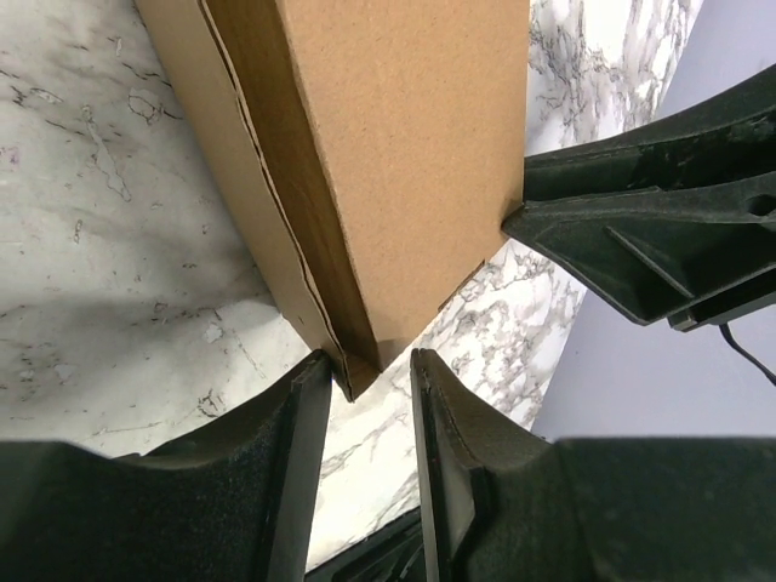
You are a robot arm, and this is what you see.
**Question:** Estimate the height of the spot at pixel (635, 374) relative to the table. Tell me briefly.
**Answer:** Its height is 7.8 cm.

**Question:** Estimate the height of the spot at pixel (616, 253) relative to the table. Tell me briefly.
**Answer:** It's 8.8 cm up.

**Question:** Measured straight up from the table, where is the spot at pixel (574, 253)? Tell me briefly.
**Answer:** Its height is 7.5 cm.

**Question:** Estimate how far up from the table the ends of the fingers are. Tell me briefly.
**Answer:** I'd estimate 4.8 cm.

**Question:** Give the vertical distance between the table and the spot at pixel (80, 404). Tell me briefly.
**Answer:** It's 0.0 cm up.

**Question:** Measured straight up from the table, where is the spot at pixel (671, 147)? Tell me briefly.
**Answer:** It's 9.2 cm up.

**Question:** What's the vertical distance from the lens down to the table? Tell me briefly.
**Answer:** The camera is at 12.7 cm.

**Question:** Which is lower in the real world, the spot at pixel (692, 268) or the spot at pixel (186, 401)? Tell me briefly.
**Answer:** The spot at pixel (186, 401) is lower.

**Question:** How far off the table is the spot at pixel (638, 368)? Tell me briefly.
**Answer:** It's 7.9 cm up.

